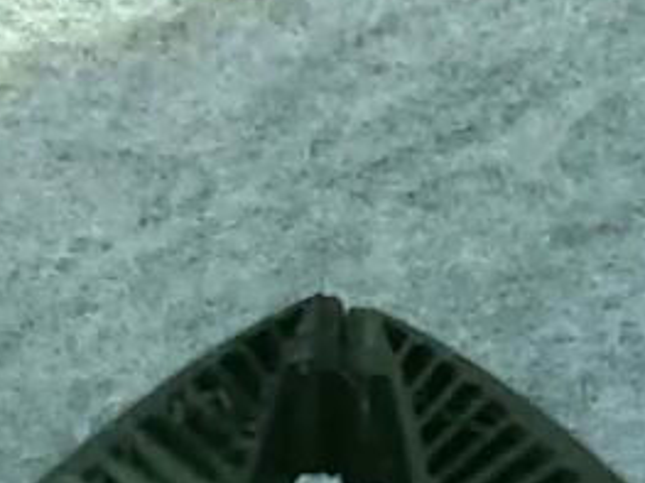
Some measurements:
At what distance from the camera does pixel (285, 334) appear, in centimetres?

12.6 cm

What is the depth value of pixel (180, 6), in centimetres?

18.8 cm

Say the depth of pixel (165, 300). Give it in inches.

7.1 in

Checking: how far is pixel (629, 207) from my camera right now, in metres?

0.165 m

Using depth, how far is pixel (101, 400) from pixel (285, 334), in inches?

2.5 in

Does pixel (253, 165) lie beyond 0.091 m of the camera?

yep

